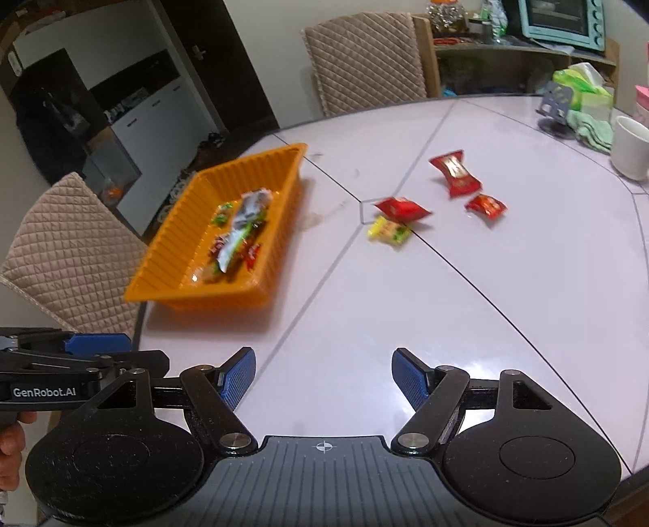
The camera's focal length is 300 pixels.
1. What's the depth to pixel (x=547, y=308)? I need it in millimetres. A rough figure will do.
236 mm
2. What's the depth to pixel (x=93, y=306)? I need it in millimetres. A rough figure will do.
756 mm
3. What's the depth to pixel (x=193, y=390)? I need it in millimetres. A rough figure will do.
77 mm
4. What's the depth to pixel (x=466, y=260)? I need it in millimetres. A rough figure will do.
300 mm
